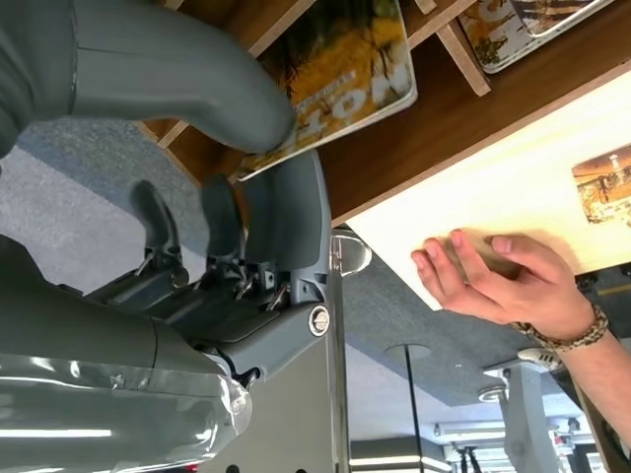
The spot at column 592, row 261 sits 47.6 centimetres from the camera.
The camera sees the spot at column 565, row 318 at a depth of 42.7 centimetres.
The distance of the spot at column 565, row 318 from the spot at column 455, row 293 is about 11.4 centimetres.
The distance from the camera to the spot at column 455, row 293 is 41.5 centimetres.
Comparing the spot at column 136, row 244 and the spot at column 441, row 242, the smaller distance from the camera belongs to the spot at column 441, row 242.
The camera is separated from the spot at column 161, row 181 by 140.5 centimetres.
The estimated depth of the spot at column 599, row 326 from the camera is 43.6 centimetres.
